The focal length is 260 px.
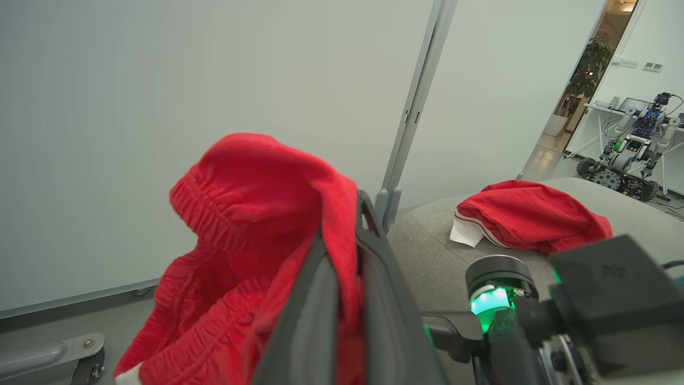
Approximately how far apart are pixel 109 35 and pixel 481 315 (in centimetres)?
54.6

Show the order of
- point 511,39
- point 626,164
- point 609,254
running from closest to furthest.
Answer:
point 609,254, point 511,39, point 626,164

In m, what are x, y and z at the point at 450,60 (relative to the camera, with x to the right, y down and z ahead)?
(0.308, -0.355, 0.743)

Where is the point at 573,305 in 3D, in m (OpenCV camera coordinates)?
(0.075, 0.040, 0.082)

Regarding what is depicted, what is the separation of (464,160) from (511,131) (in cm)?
31.1

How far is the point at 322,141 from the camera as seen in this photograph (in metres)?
0.64

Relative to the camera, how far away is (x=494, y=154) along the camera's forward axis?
115.2cm

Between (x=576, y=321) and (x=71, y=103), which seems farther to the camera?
(x=71, y=103)

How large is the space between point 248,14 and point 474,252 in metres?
0.56

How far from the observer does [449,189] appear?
1078 millimetres

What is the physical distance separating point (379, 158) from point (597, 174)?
8.734ft

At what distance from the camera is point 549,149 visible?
3765mm

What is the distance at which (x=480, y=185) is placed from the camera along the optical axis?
1209mm

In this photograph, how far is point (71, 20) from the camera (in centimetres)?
32.4

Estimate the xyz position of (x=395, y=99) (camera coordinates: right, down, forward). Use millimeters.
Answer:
(142, -229, 706)

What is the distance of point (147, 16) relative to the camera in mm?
366

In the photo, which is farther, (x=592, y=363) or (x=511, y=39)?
(x=511, y=39)

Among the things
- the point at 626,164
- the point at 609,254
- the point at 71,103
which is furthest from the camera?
the point at 626,164

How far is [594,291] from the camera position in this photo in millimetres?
79

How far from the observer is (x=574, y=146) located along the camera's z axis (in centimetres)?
336.5

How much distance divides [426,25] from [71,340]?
98.6 cm

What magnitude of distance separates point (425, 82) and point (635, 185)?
8.953ft

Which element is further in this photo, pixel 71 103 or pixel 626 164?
pixel 626 164
